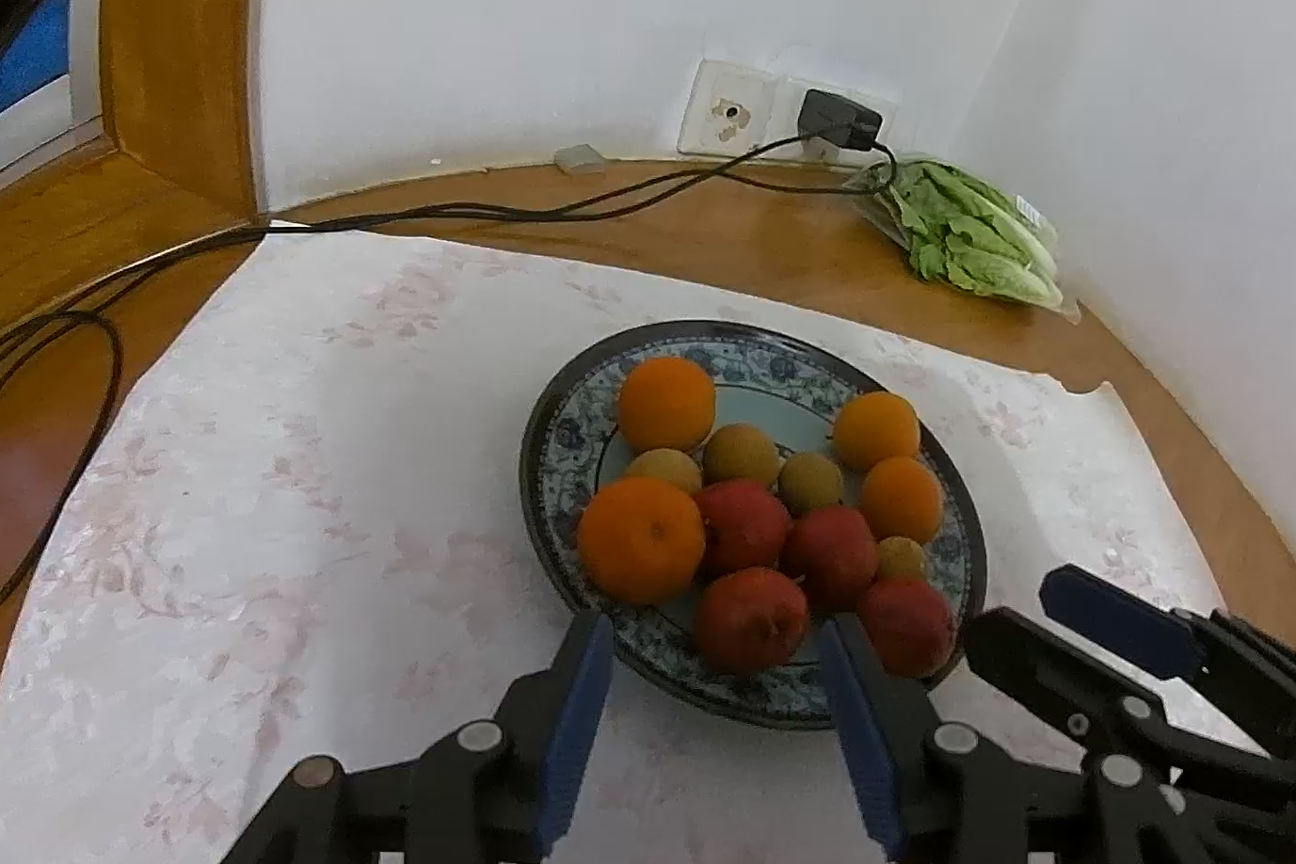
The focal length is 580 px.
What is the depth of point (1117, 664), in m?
0.196
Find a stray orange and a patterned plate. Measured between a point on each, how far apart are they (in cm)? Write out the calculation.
Stray orange: pixel (639, 538), depth ≈ 15.3 cm
Patterned plate: pixel (780, 385), depth ≈ 25.5 cm
Offset across the image ≈ 7.6 cm
Depth offset = 25.5 - 15.3 = 10.2 cm
Straight-line distance = √(offset across the image² + depth offset²) = √(7.6² + 10.2²) = 12.7 cm
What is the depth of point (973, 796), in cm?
6.3
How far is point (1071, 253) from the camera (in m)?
0.555
